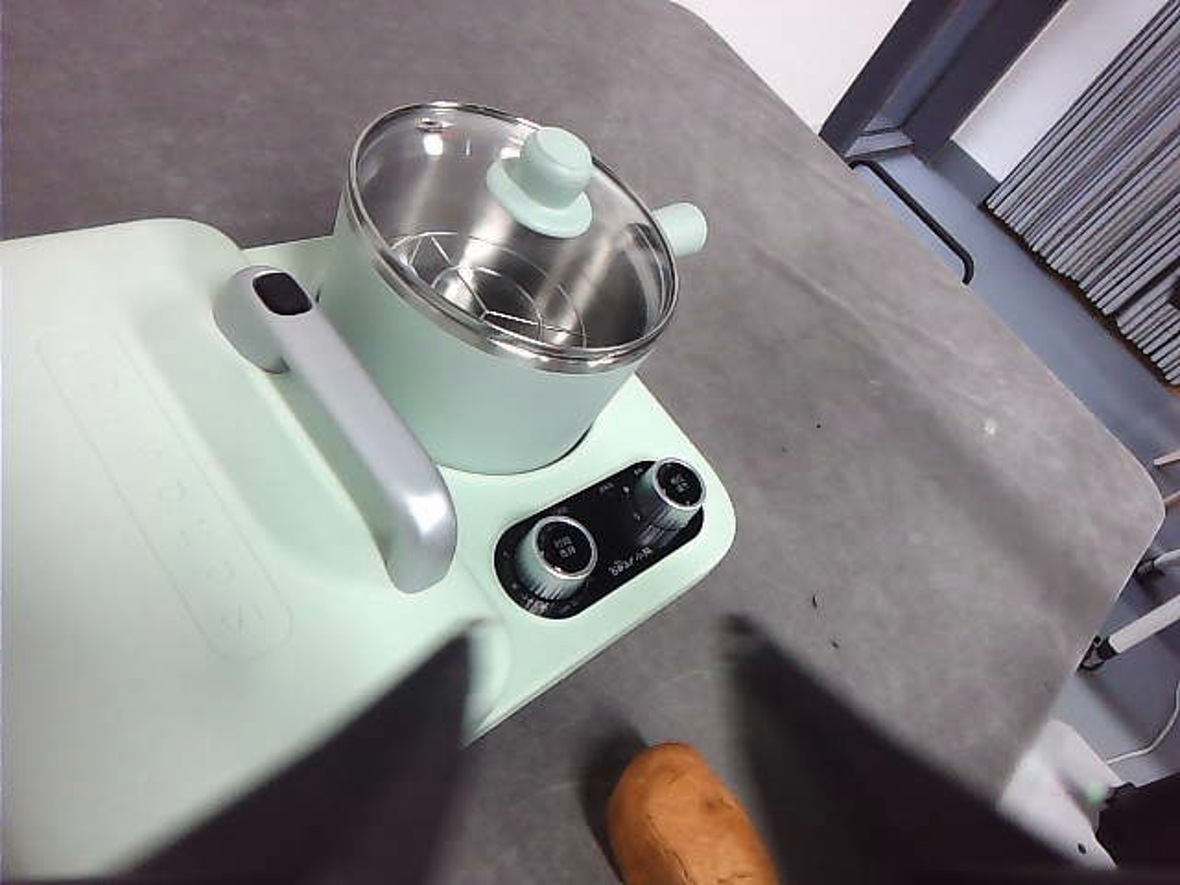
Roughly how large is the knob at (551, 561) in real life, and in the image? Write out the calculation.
Physical size ≈ 3.7 cm
Endpoints: (526, 587), (585, 528)
Size in the image = sqrt((585 - 526)^2 + (587 - 528)^2) = 83 px
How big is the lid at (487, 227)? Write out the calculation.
Physical size ≈ 15.5 cm
Endpoints: (349, 181), (674, 290)
Size in the image = sqrt((674 - 349)^2 + (290 - 181)^2) = 343 px
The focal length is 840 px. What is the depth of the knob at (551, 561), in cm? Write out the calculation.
Distance = focal length * physical size / size in the image = 840 * 3.7 / 83 = 37.4 cm
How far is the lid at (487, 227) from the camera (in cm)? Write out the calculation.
Distance = focal length * physical size / size in the image = 840 * 15.5 / 343 = 38.0 cm
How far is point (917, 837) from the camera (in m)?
0.070
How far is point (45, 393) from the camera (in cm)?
29.6
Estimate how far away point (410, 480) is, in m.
0.295
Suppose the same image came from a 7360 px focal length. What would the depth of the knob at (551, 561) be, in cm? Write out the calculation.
Distance = focal length * physical size / size in the image = 7360 * 3.7 / 83 = 328.1 cm
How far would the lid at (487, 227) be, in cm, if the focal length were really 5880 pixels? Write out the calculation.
Distance = focal length * physical size / size in the image = 5880 * 15.5 / 343 = 265.7 cm
